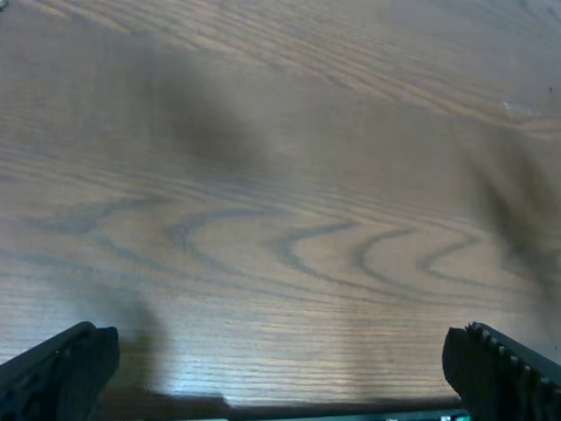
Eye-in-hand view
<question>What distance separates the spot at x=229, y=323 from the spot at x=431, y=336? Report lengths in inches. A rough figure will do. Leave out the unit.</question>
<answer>10</answer>
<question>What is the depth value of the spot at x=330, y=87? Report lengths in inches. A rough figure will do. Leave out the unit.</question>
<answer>19</answer>
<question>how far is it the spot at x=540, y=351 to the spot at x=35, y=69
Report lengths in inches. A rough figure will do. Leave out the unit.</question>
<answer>27</answer>
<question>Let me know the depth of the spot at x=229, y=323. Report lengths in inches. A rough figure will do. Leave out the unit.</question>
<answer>15</answer>
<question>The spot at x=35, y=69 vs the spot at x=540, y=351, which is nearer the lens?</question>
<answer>spot at x=35, y=69</answer>
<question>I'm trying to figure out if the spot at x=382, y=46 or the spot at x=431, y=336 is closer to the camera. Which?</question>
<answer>spot at x=431, y=336</answer>
